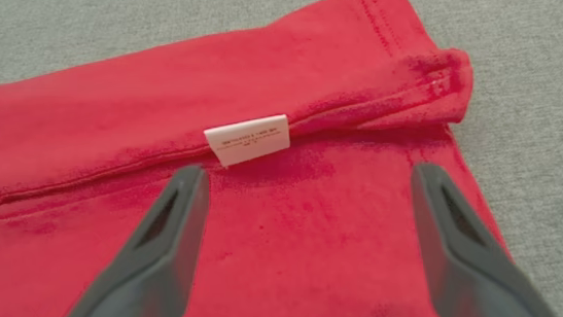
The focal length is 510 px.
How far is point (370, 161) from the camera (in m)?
0.186
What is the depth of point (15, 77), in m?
0.266
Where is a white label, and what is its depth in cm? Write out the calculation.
Pixel: (247, 139)
Edges: (212, 148), (288, 133)
Apparent size = √((288 - 212)² + (148 - 133)²) = 77 px
True size ≈ 2.6 cm
Depth = focal length × true size / apparent size = 510 × 2.6 / 77 = 17.2 cm
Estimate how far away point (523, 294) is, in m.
0.074
